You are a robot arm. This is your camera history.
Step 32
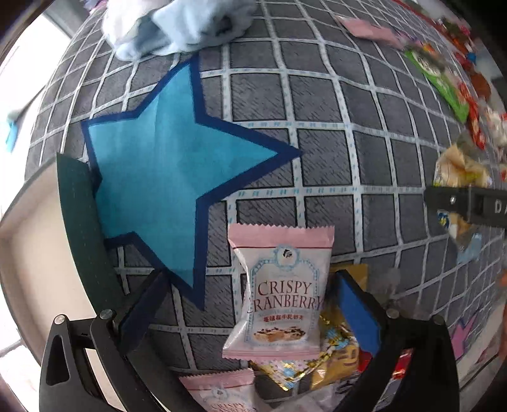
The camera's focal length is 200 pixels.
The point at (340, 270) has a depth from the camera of 10 cm.
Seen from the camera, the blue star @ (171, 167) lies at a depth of 11 cm.
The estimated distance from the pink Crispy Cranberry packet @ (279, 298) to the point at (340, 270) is 4 cm.
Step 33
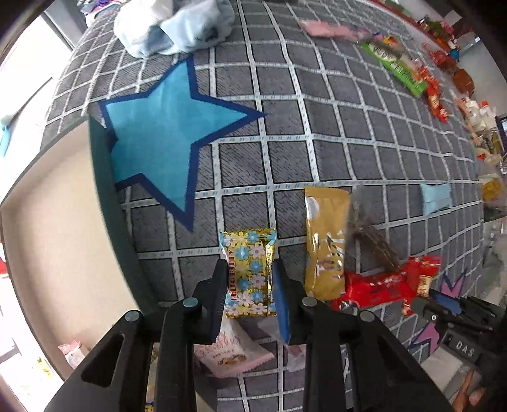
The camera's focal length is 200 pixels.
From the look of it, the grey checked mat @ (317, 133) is 16 cm from the camera.
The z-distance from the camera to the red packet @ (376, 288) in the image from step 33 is 14 cm.
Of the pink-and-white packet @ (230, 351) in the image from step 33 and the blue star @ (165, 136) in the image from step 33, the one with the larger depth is the blue star.
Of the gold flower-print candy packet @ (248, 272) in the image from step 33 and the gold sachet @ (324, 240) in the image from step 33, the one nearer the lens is the gold flower-print candy packet.
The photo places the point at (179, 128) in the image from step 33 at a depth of 15 cm.
